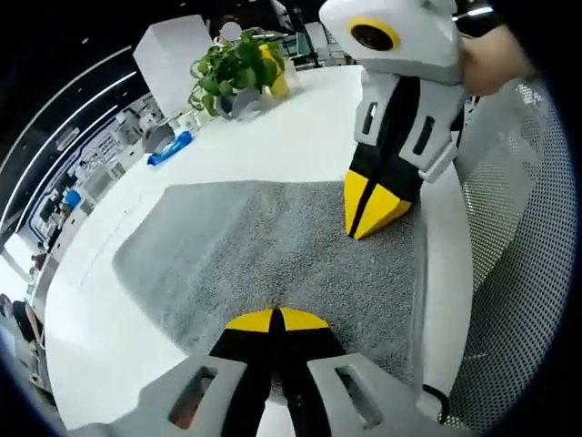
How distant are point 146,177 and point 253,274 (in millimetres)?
543

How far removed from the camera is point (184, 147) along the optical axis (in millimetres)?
517

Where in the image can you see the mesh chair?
[509, 273]

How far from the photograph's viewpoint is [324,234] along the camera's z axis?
0.150 m

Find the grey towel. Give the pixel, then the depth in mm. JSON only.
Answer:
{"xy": [273, 254], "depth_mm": 150}

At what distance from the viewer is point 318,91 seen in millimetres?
530

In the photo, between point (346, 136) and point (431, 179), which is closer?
point (431, 179)

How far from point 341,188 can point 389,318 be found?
12.3cm

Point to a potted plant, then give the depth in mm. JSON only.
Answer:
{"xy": [233, 68], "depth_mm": 437}

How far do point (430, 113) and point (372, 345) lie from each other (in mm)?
142

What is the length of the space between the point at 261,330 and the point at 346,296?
60mm

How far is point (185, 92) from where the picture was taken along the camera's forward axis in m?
2.292

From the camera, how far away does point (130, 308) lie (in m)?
0.158

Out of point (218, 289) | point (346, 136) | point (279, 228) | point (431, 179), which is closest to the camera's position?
point (431, 179)

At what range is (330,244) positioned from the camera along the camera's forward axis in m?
0.143

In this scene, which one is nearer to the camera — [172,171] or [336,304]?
[336,304]

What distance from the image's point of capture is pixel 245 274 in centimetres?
14.3

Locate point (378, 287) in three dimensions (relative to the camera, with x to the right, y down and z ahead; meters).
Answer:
(0.062, 0.043, 0.109)

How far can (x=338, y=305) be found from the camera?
0.359 feet

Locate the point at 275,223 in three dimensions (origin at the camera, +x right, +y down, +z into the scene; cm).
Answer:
(-0.8, 0.2, 17.1)
